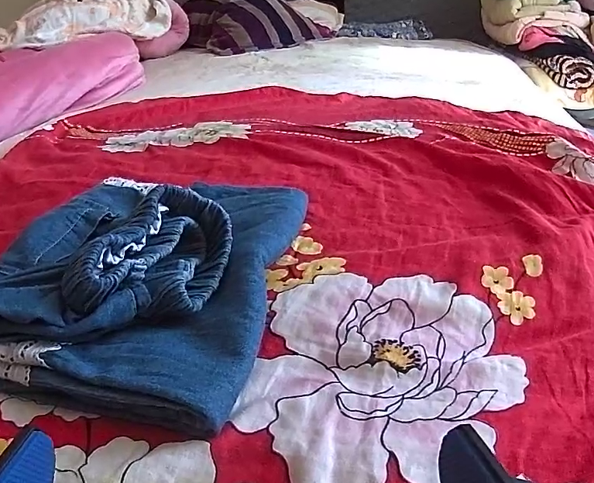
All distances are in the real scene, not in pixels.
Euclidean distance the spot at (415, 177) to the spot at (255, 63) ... 93 centimeters
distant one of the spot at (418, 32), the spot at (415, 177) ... the spot at (418, 32)
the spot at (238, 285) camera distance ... 27 centimeters
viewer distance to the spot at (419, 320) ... 27 centimeters
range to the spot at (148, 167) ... 49 centimeters
